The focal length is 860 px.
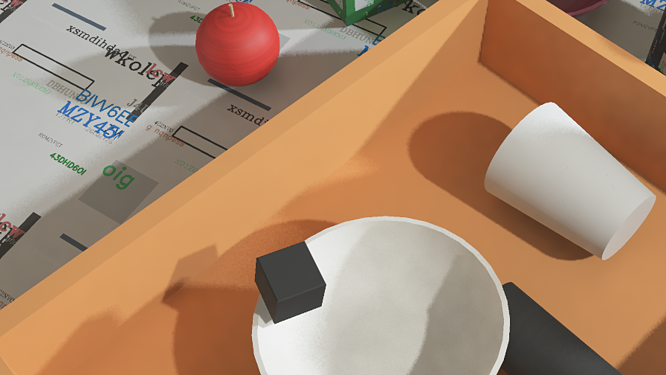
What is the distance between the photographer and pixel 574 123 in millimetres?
518

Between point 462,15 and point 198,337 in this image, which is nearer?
point 198,337

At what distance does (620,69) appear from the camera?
0.523 m

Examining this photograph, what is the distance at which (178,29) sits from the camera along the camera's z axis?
0.663m

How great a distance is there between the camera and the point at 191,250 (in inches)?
20.16

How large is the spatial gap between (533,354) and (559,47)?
207mm

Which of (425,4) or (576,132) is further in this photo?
(425,4)

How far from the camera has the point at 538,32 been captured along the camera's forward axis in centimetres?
56.1

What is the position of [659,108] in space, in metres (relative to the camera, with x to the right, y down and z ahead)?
(0.196, -0.047, 0.517)

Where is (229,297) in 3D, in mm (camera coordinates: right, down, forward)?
(-63, 67, 525)

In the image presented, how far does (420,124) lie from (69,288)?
0.863 ft

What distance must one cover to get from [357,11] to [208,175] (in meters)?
0.222

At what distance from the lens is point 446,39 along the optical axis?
573 millimetres

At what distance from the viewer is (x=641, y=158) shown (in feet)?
1.825

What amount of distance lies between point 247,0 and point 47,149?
19.5 cm

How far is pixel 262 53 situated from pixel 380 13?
11.8cm

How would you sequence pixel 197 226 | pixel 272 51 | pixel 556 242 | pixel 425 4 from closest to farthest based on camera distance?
pixel 197 226
pixel 556 242
pixel 272 51
pixel 425 4

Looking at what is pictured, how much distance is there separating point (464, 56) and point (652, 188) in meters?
0.155

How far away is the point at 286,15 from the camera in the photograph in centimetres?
66.7

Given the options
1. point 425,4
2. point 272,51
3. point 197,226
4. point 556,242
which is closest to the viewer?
point 197,226

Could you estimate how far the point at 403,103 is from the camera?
23.05 inches

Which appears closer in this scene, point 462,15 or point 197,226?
point 197,226

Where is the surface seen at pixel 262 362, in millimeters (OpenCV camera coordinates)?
(-36, 90, 443)
